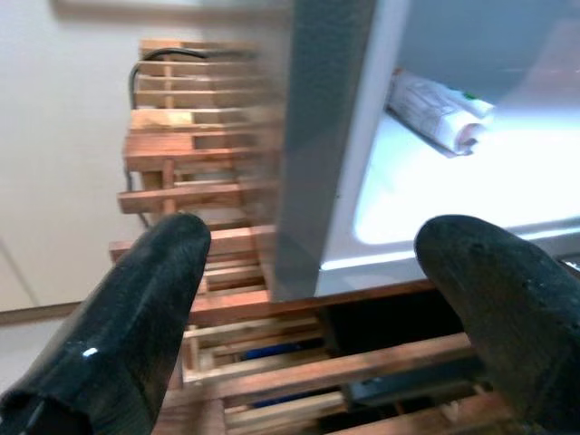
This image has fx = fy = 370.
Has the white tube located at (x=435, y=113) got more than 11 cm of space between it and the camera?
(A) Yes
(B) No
A
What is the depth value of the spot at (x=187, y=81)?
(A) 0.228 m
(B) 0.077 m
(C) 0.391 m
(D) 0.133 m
C
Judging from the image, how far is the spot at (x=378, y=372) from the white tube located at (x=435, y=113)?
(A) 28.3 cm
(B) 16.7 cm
B
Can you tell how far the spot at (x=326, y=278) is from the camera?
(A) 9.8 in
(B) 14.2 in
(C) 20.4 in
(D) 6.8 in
D
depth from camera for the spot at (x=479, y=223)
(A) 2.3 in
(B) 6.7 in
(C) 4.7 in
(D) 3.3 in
D
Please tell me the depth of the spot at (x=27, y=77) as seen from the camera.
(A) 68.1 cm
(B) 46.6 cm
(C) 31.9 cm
B
